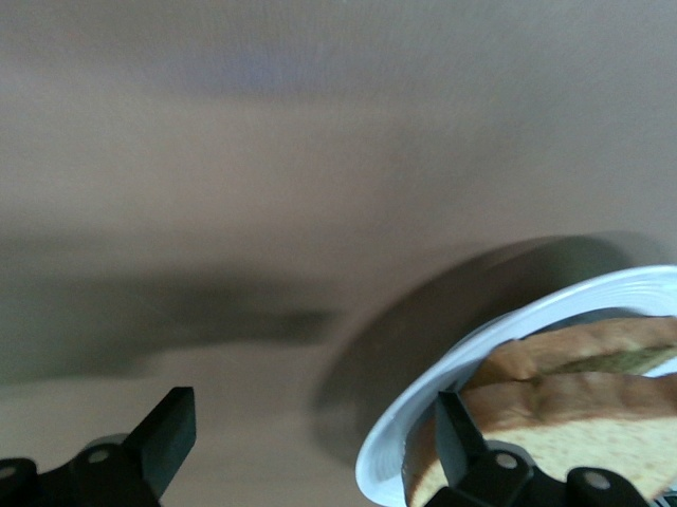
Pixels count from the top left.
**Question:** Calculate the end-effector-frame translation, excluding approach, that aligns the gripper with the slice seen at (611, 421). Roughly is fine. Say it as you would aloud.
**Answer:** right by one hundred nineteen millimetres, down by four millimetres

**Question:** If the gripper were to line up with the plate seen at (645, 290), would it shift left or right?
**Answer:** right

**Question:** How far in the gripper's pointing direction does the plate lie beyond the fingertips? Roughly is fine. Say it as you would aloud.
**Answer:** thirty-one millimetres

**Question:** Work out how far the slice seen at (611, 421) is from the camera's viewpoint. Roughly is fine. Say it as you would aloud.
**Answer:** one hundred sixty-four millimetres

